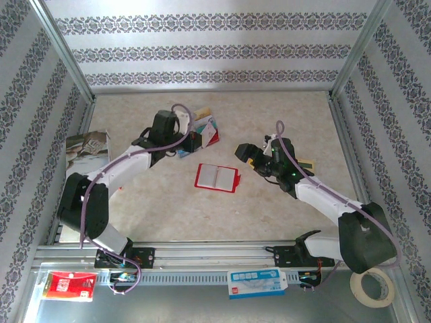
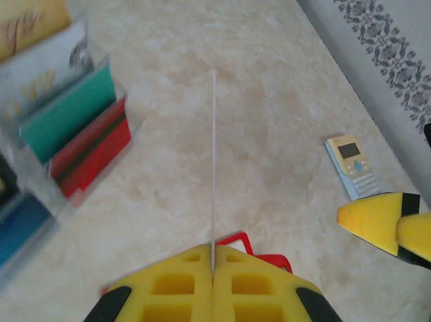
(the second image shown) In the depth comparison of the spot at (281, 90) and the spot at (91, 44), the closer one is the spot at (91, 44).
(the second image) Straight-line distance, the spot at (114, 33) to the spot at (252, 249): 30 cm.
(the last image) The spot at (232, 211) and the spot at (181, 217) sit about 6 cm from each other.
